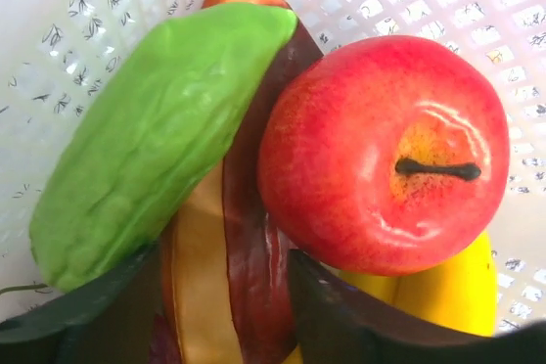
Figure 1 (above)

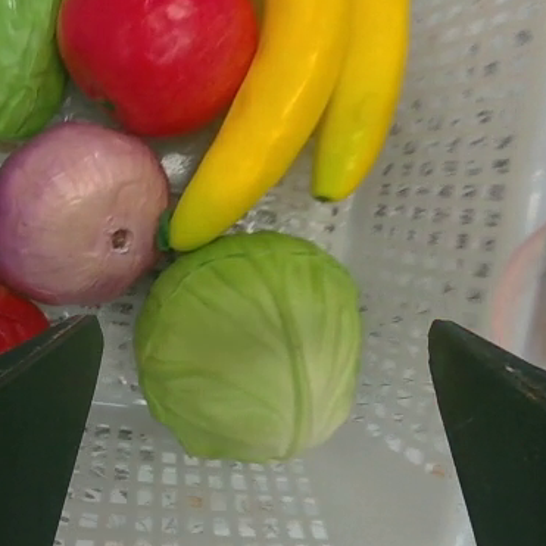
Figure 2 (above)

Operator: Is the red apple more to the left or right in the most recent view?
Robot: Left.
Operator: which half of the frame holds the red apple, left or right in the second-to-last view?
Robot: Right.
